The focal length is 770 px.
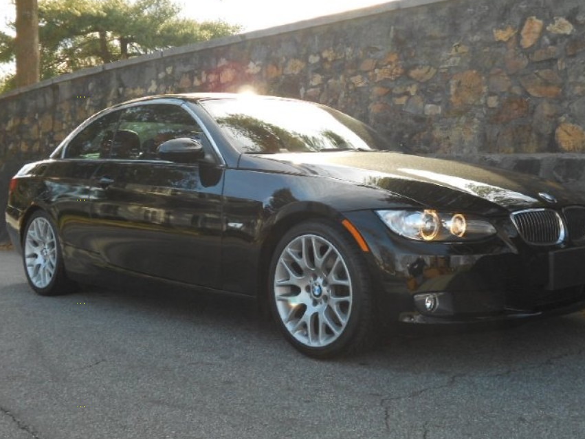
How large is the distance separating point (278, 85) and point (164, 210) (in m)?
4.55

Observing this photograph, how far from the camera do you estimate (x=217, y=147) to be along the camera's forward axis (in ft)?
15.5

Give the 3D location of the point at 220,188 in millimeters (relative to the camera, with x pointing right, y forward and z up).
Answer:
(-428, 4575, 182)

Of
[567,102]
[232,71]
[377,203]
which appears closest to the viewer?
[377,203]

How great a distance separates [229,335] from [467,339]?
144cm

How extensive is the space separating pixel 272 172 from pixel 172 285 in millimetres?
1072

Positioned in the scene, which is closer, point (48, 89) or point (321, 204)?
point (321, 204)

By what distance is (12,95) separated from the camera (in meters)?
14.7

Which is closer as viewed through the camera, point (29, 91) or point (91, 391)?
point (91, 391)

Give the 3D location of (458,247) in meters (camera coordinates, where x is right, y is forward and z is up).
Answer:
(0.80, 3.72, -0.13)

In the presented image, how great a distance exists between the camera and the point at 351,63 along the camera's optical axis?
8258 millimetres

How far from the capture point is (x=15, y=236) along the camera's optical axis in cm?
670

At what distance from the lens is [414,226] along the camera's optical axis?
3.77m

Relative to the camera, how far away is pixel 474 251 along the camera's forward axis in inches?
147

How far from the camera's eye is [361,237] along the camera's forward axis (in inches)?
152

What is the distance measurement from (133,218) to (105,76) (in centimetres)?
760

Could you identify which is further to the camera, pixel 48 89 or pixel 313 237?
pixel 48 89

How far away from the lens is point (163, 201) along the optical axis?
491 centimetres

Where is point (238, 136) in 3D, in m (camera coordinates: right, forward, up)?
(-0.34, 4.79, 0.51)

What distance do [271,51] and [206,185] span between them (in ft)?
16.1

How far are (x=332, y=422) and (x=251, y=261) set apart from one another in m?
1.39

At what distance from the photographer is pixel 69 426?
319 cm

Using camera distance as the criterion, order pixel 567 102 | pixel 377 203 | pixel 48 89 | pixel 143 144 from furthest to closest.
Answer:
pixel 48 89
pixel 567 102
pixel 143 144
pixel 377 203
